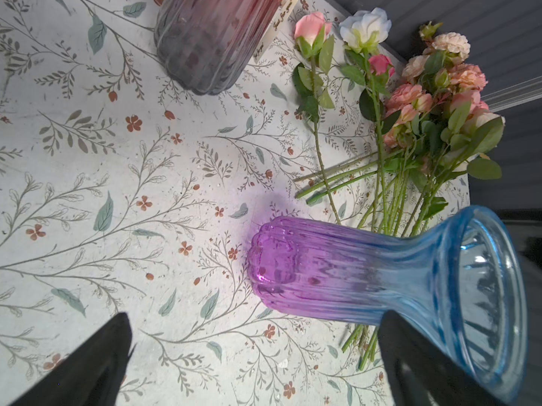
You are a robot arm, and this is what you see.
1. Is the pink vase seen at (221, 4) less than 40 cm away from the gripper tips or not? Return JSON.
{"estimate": true}
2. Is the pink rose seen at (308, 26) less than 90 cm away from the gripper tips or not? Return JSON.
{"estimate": true}
